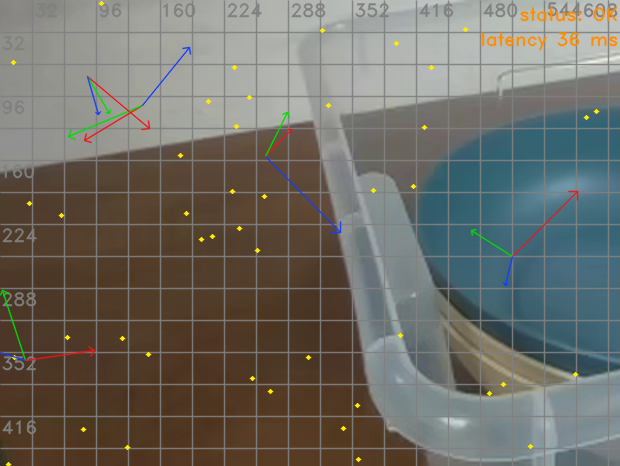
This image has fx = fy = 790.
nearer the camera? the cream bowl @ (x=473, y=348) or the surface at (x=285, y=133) The cream bowl @ (x=473, y=348).
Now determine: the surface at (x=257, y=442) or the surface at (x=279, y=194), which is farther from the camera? The surface at (x=279, y=194).
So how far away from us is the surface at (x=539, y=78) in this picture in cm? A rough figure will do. Around 39 centimetres.
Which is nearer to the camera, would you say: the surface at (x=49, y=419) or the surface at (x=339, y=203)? The surface at (x=339, y=203).
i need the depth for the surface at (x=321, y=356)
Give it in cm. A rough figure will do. Around 38 centimetres.
